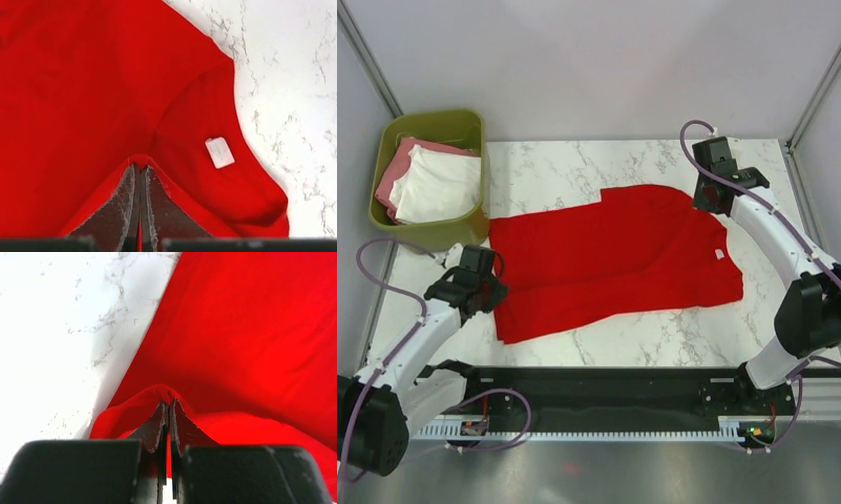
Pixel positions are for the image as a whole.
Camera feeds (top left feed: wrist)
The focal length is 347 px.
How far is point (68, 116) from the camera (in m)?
0.30
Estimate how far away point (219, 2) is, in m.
0.30
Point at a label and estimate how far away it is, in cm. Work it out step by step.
Position in the image: (219, 152)
Edges: (213, 138), (225, 166)
Size in pixels = √((225 − 213)² + (166 − 138)²) = 30 px
Actual size ≈ 2.7 cm
Depth = focal length × actual size / size in pixels = 347 × 2.7 / 30 = 31.2 cm
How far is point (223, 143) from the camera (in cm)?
30.9
